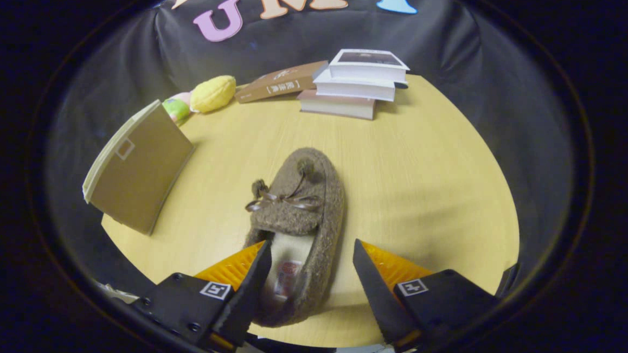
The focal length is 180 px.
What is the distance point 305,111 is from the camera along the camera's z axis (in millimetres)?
383

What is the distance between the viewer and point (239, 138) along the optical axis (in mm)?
369

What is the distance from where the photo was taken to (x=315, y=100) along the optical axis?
35.3 centimetres

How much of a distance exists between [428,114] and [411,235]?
312mm

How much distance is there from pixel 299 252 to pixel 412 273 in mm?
129

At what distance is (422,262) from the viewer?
16.7 centimetres

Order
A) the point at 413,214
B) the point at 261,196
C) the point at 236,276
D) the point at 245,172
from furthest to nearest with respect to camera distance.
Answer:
the point at 245,172 → the point at 413,214 → the point at 261,196 → the point at 236,276

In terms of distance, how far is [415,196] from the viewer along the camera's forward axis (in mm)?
224

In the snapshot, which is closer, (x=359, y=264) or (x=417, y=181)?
(x=359, y=264)

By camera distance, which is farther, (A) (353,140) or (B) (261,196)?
(A) (353,140)

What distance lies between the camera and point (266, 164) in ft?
1.01

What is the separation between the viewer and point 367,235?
0.20 m

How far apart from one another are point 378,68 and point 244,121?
345 mm

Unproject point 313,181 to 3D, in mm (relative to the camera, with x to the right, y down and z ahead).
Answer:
(-1, 7, 196)

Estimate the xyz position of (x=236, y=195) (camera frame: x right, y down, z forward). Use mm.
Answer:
(-129, 36, 277)

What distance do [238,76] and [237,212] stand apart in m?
0.85

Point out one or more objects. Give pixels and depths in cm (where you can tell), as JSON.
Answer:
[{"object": "wooden table", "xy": [424, 181], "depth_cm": 23.5}, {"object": "brown fuzzy shoe", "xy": [298, 208], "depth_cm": 16.6}, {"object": "brown cardboard storage box", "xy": [139, 167]}, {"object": "brown book", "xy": [281, 82], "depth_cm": 38.2}, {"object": "yellow plush toy", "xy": [212, 94], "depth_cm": 43.0}]

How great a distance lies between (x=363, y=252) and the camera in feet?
0.41
